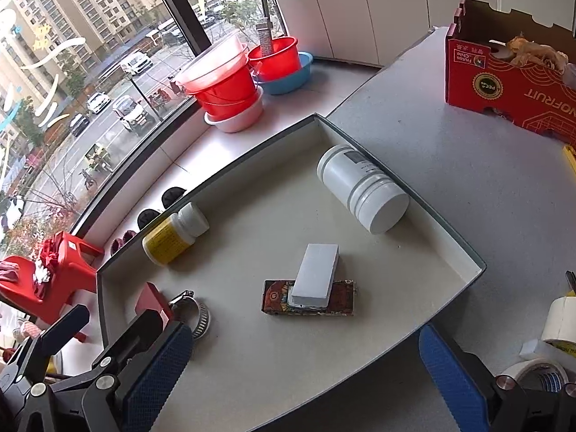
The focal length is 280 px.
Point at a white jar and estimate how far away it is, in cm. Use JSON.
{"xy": [370, 195], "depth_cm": 18.0}
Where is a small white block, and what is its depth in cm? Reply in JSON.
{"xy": [316, 274], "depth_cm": 18.3}
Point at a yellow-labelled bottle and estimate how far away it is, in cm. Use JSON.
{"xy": [177, 232], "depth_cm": 22.8}
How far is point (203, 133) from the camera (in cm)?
137.9
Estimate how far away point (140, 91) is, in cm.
110.2
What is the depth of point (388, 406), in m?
0.153
